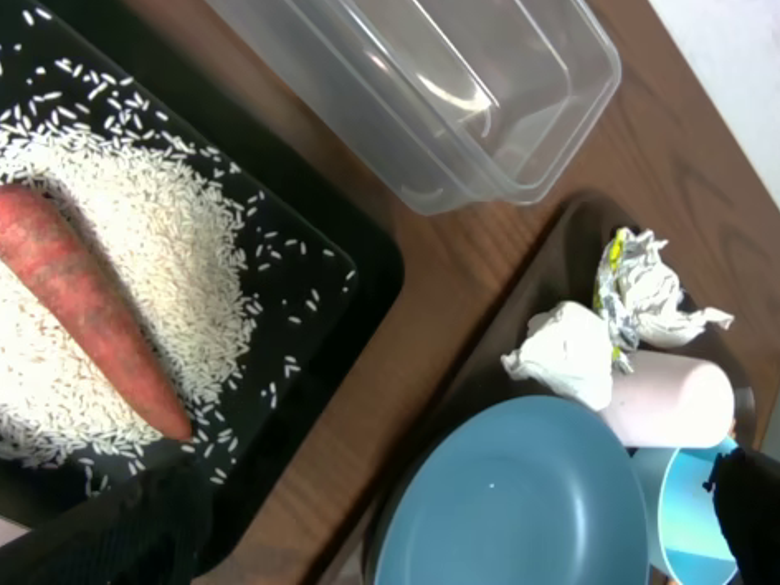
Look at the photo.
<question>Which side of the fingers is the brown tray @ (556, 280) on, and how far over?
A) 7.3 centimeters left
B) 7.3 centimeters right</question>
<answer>B)</answer>
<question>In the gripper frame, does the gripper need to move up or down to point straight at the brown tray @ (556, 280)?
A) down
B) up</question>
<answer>A)</answer>
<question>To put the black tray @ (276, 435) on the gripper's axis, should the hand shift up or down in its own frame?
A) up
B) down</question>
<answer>B)</answer>
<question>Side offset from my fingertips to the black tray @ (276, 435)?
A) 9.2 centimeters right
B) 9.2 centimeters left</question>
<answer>B)</answer>
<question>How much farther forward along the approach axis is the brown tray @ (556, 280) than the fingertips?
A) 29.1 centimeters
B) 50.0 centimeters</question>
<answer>A)</answer>
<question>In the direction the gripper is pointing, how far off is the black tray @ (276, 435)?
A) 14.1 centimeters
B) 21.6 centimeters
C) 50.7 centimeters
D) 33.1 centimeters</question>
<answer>A)</answer>
